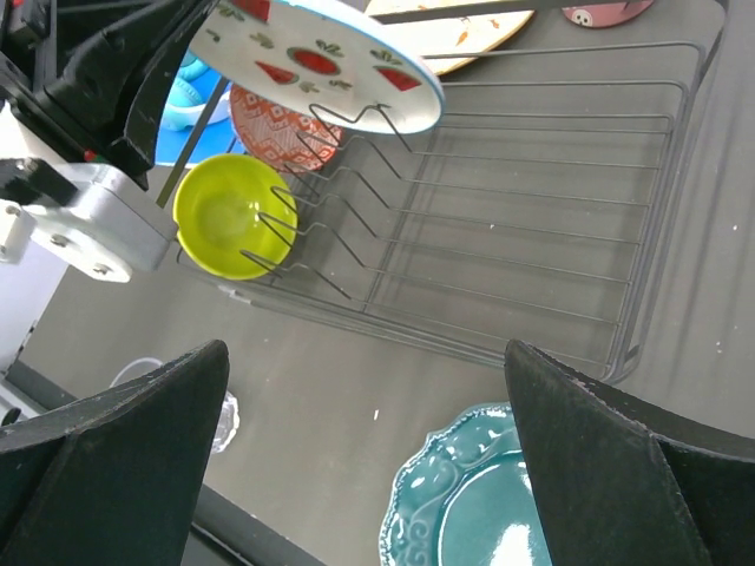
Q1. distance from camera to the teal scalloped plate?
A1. 31.3 cm

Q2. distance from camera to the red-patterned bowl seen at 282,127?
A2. 45.4 cm

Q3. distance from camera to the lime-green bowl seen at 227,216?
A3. 42.8 cm

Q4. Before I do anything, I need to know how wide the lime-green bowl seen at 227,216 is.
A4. 11.0 cm

